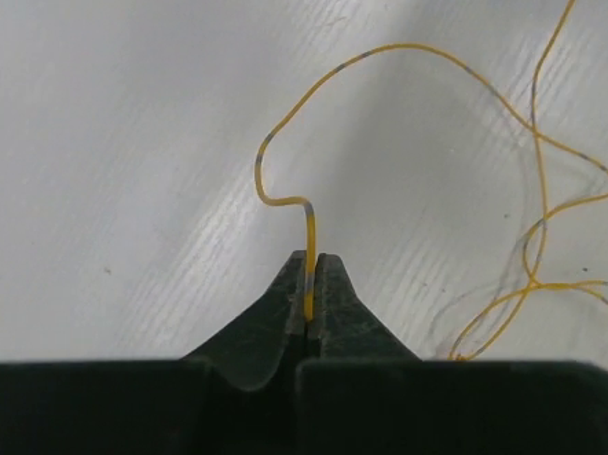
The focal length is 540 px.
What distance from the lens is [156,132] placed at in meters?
0.229

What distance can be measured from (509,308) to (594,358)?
48 millimetres

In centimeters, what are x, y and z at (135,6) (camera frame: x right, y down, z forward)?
(-6.9, -9.1, 22.2)

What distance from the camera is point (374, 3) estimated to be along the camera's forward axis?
0.220m

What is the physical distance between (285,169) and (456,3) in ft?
0.332

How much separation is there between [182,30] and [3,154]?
0.298 ft

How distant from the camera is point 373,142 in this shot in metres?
0.228

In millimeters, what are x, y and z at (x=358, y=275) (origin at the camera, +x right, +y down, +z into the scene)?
(24, 21, 236)

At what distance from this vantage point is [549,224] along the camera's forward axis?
9.15 inches

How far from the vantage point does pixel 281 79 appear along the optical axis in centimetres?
22.5

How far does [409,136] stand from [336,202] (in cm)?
4.2

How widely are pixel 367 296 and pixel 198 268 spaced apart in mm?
74

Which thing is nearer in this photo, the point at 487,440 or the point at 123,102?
the point at 487,440

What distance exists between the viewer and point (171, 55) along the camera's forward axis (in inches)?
8.83

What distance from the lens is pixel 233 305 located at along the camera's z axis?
238 millimetres

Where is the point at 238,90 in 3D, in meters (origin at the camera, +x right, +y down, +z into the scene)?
(-0.027, -0.058, 0.226)

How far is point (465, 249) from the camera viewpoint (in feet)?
0.768

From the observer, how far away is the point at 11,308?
0.784ft

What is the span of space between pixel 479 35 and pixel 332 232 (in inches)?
4.16

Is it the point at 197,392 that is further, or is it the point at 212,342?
the point at 212,342

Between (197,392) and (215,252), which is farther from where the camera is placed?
(215,252)

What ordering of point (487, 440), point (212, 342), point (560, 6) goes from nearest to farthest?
point (487, 440)
point (212, 342)
point (560, 6)

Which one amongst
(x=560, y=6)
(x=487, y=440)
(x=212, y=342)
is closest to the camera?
(x=487, y=440)
